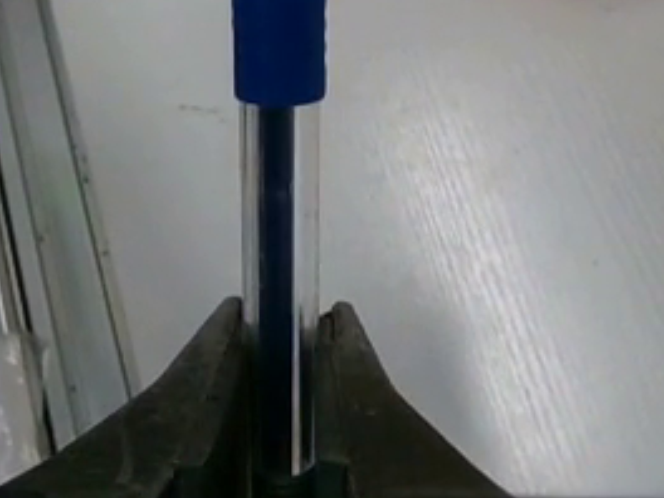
point (662,381) depth from viewpoint:
42.1 centimeters
point (564,49) to the pen at pixel (280,31) depth separation:
36.8 centimeters
less depth (point (86,285) vs point (262,333)):
point (262,333)
point (28,453) distance from lens:
45.5 centimeters
point (132,443) distance from viewpoint:
9.1 centimeters
point (127,323) camera depth:
47.3 centimeters
direct distance point (127,323)–the pen at pixel (280,31):
38.2 centimeters
distance from point (262,333) to point (662,381):
33.7 centimeters
